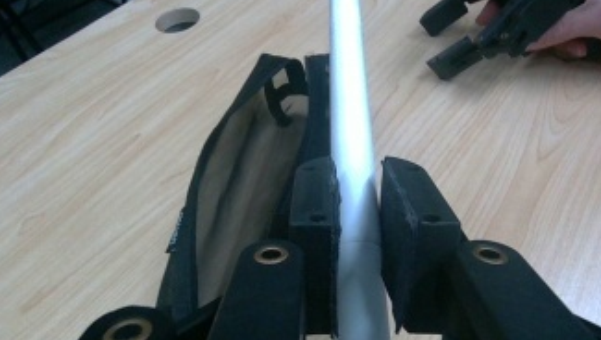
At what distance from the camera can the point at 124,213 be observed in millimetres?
296

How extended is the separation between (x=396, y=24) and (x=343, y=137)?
327mm

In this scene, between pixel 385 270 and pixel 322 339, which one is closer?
pixel 385 270

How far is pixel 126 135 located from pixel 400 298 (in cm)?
32.0

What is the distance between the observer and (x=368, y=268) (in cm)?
9.4

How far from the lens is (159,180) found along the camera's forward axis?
31.3 cm

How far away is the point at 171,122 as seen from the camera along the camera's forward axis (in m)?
0.35

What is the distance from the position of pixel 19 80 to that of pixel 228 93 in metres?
0.22

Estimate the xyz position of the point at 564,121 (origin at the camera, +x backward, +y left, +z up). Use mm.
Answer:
(-307, -210, 39)

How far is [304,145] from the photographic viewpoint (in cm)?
22.1

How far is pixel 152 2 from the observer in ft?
1.59

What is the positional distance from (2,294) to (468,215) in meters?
0.31

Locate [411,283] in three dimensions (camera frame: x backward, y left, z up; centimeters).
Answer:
(-7.8, -2.2, -2.3)

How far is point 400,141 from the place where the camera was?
31.2 cm

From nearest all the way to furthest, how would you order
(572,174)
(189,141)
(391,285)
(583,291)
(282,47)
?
(391,285)
(583,291)
(572,174)
(189,141)
(282,47)

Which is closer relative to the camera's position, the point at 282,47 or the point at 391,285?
the point at 391,285

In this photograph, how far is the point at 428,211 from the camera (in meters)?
0.08
